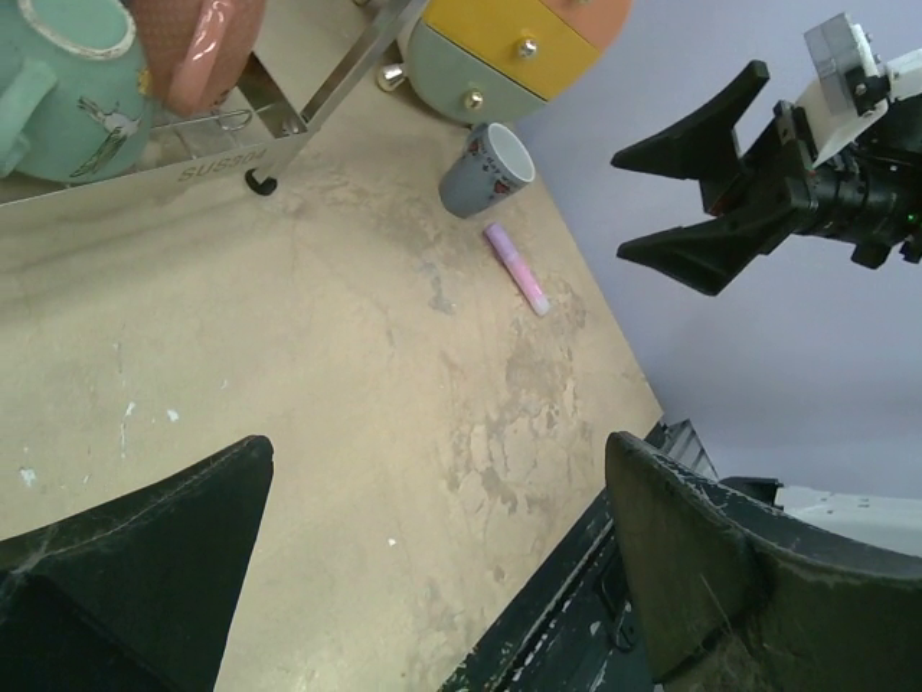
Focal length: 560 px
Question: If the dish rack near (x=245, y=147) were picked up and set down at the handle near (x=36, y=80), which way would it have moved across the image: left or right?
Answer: left

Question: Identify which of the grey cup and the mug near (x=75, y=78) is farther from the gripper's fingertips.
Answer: the grey cup

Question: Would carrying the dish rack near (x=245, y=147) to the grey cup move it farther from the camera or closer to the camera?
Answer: farther

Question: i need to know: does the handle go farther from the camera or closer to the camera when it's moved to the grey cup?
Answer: farther

